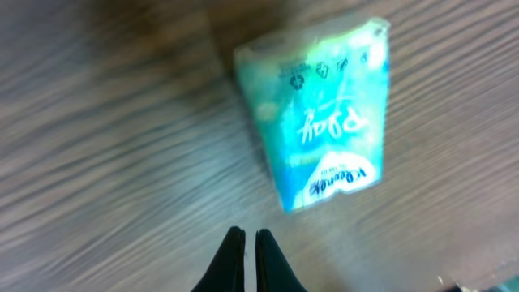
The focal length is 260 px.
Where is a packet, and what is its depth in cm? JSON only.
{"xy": [312, 69], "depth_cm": 8.6}
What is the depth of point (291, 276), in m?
0.062
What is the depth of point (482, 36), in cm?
12.8
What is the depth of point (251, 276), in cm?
18.7
